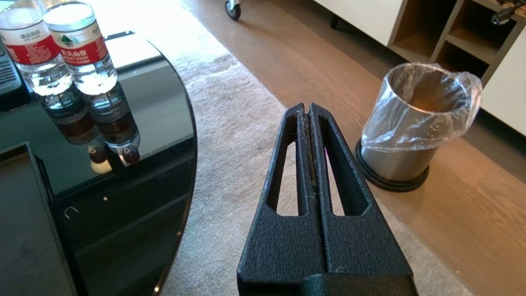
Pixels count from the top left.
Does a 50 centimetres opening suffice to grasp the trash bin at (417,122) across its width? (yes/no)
Yes
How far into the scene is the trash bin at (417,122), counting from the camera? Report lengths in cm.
75.6
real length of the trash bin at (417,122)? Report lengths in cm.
36.9
